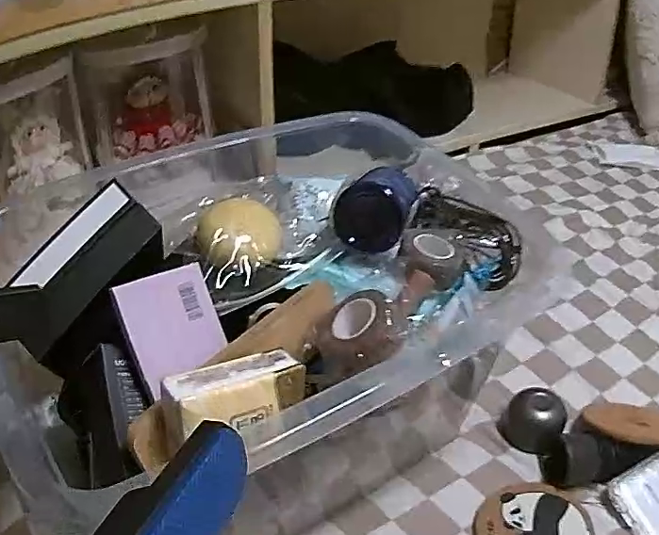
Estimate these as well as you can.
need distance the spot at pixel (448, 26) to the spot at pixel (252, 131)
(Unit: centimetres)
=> About 69.8 cm, straight-line.
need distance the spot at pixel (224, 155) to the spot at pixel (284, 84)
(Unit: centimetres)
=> About 35.4 cm, straight-line.
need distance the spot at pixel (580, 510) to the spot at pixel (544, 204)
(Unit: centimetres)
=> About 47.1 cm, straight-line.
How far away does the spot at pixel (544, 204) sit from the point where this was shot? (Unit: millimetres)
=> Somewhere near 769 mm.
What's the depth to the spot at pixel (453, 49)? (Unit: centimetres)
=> I'd say 107.2 cm.
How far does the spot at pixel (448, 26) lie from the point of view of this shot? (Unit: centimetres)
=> I'd say 103.6 cm.
